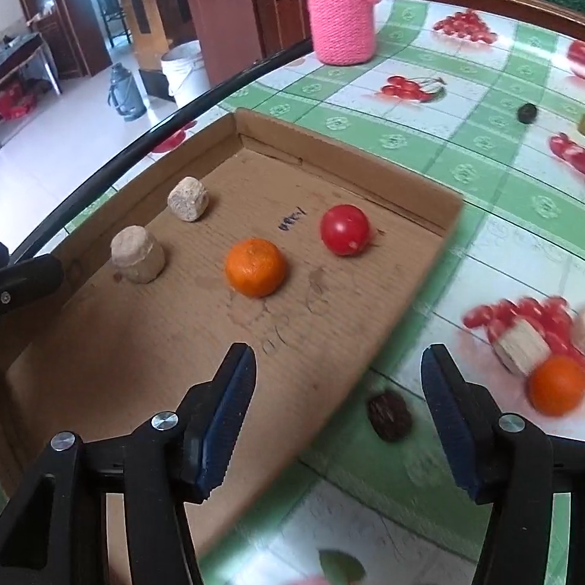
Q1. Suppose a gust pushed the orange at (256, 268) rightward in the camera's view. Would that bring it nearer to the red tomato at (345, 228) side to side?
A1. yes

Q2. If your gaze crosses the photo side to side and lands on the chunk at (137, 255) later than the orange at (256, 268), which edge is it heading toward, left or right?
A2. left

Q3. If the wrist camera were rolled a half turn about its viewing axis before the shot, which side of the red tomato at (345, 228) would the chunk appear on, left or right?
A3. right

